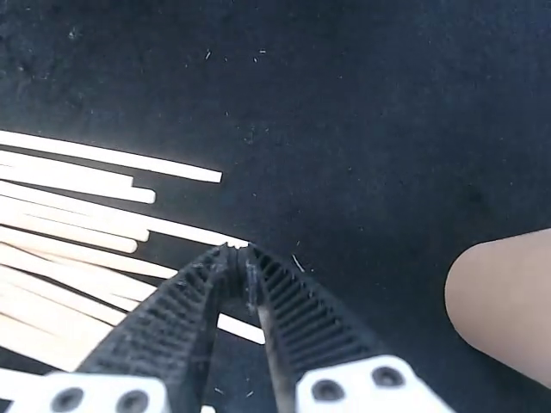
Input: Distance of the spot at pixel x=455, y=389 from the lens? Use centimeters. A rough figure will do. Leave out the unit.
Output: 17
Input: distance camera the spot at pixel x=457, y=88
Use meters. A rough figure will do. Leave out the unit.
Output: 0.19
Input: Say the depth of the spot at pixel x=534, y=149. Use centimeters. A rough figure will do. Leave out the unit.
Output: 19
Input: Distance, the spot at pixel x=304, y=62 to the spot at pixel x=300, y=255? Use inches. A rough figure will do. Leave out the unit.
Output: 4
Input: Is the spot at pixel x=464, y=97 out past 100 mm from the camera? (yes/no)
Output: Yes
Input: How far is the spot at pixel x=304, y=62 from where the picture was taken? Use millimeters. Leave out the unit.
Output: 187
